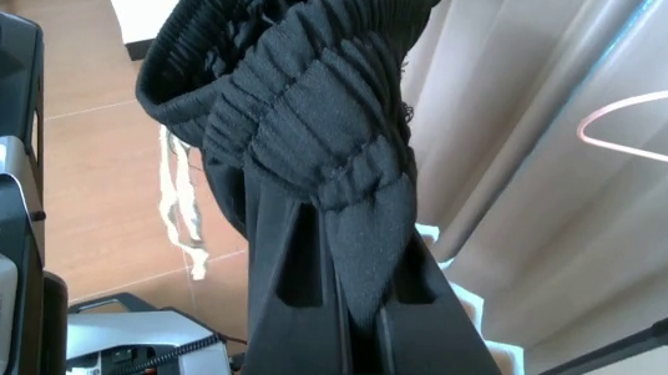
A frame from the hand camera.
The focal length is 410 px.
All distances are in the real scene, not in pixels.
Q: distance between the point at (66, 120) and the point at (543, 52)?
roughly 164.3 cm

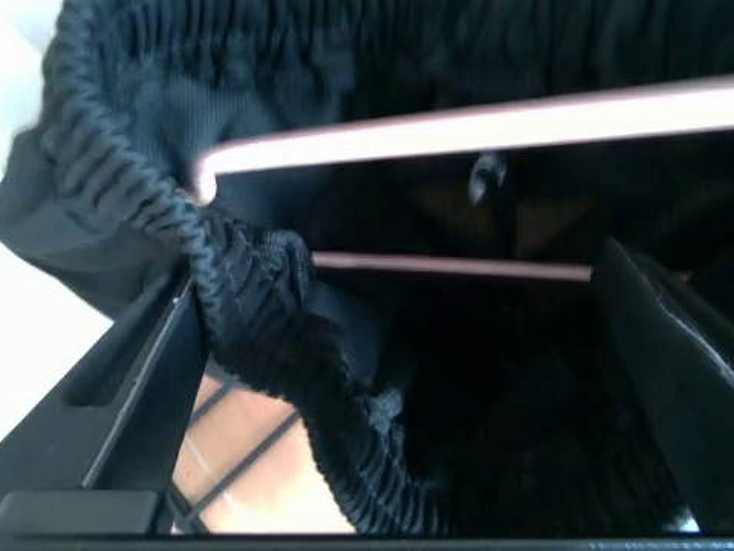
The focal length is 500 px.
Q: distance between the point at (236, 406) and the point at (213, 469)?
roughly 14.9 cm

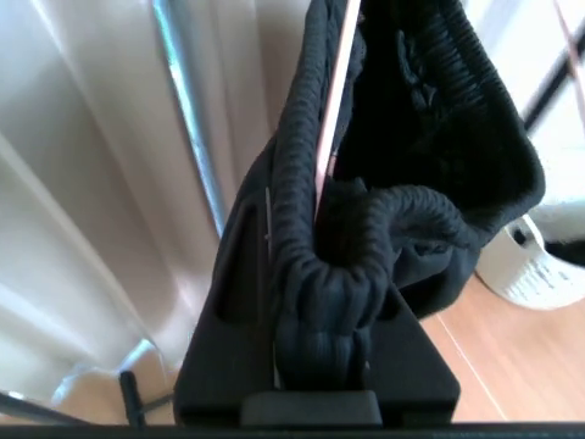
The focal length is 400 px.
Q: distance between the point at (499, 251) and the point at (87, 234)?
roughly 107.6 cm

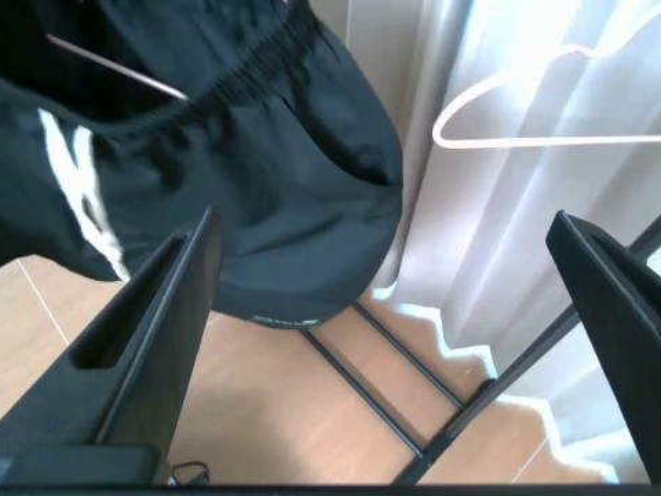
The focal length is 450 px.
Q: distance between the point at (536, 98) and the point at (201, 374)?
roughly 104.1 cm

